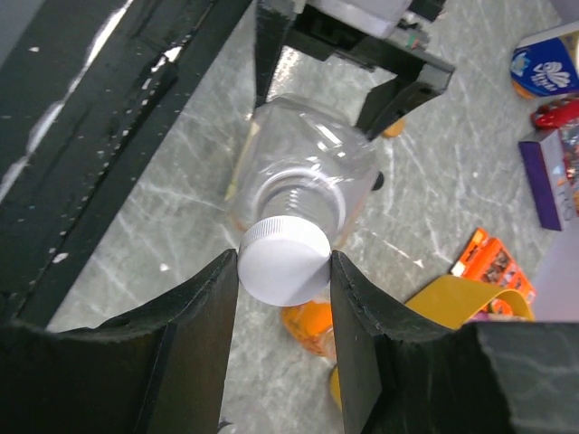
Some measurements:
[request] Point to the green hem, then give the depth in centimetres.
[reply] not visible
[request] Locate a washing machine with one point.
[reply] not found
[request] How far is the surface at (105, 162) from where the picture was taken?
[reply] 37.1 centimeters
